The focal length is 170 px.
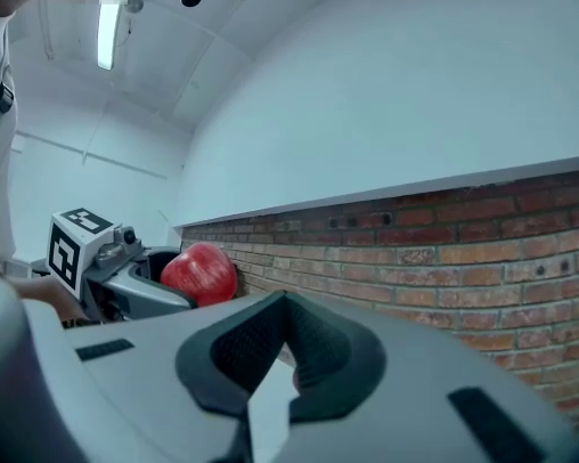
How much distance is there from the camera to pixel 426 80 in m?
0.280

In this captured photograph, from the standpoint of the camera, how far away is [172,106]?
1742mm

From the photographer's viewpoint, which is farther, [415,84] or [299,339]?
[415,84]

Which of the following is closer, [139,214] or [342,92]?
[342,92]

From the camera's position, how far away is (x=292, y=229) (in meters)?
0.744

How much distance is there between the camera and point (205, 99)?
1.697 metres

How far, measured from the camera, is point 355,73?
438 mm

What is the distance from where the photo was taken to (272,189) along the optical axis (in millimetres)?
654

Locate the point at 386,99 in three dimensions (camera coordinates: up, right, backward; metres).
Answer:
(0.370, 0.280, -0.364)

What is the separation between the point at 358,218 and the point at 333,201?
11.2 centimetres

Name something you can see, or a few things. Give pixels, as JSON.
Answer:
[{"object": "apple", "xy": [201, 274]}]

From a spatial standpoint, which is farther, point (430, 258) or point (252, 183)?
point (252, 183)

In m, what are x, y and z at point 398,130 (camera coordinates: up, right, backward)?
(0.250, 0.278, -0.345)

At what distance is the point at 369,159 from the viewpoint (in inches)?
15.61

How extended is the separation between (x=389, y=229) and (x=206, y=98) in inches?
96.69

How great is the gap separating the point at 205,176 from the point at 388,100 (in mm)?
1354

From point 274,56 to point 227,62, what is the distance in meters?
0.735

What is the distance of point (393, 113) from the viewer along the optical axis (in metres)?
0.352
